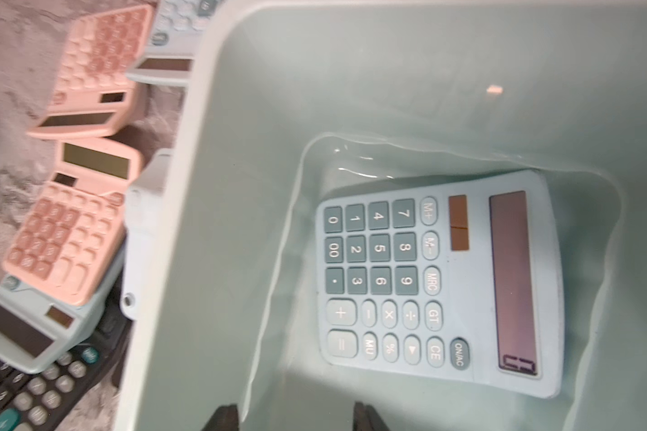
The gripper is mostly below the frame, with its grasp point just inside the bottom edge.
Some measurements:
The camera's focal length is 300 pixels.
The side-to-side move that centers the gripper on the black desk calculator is 25.2 cm to the left.
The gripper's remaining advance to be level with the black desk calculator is 11.5 cm.
